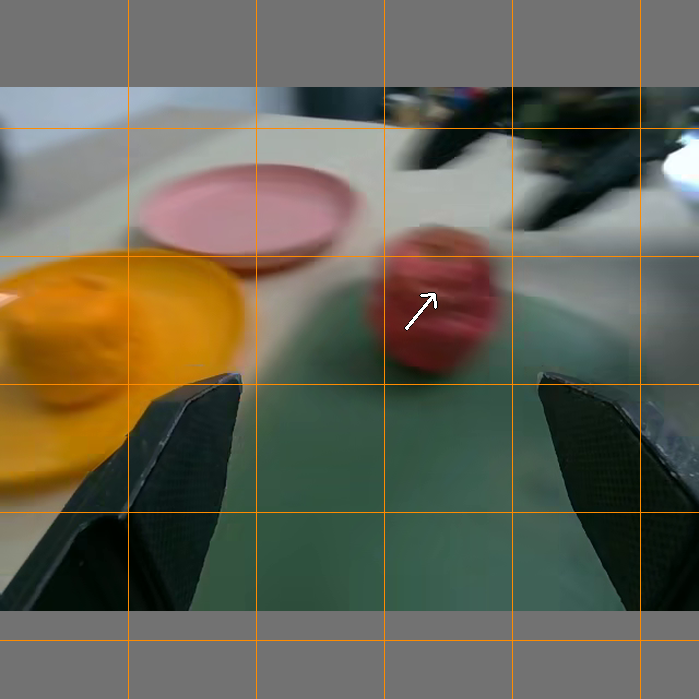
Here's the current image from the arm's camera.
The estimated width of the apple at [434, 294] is 0.064 m.
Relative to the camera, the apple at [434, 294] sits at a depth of 0.205 m.
